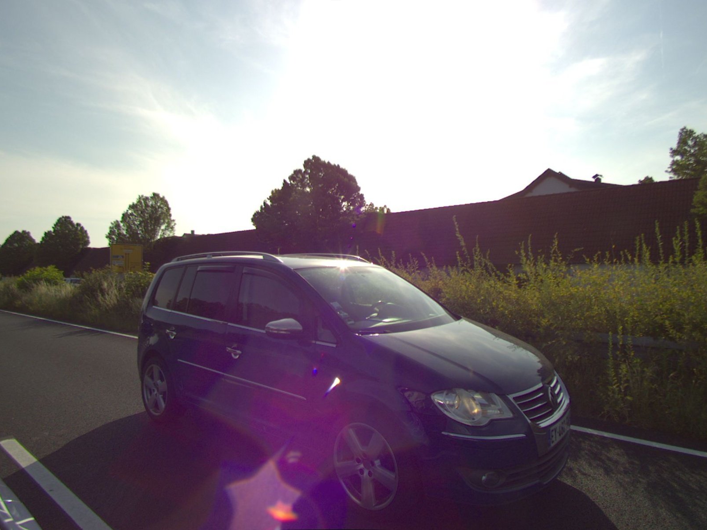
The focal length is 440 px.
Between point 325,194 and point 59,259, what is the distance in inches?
2380

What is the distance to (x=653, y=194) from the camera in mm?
22513

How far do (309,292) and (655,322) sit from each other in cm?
403

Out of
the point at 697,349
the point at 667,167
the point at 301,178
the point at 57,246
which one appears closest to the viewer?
the point at 697,349

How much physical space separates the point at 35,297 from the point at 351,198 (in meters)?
21.5

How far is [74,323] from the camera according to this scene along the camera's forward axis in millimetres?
13065

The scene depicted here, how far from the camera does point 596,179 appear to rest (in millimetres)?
41496

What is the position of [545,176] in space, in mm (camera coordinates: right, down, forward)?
(16933, -7614, 39499)

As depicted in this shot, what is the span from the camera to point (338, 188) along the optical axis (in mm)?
32601

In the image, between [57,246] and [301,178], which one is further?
[57,246]

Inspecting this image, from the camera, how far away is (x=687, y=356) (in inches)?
188

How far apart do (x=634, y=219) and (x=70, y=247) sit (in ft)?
253

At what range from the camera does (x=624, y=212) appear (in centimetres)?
2267

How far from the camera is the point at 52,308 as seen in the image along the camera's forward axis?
15825mm

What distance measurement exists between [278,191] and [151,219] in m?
26.5

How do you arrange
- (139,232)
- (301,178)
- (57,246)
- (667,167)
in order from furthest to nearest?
(57,246)
(139,232)
(667,167)
(301,178)

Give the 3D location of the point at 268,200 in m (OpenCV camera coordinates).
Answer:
(-6.50, -4.79, 33.38)

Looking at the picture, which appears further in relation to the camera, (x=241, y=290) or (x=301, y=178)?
(x=301, y=178)

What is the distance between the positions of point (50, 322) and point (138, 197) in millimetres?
45052

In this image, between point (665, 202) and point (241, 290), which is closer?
point (241, 290)

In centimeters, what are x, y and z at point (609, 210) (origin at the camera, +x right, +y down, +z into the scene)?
(1318, -277, 2325)

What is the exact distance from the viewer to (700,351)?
4759 mm

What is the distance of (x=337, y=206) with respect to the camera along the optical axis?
31.7 m
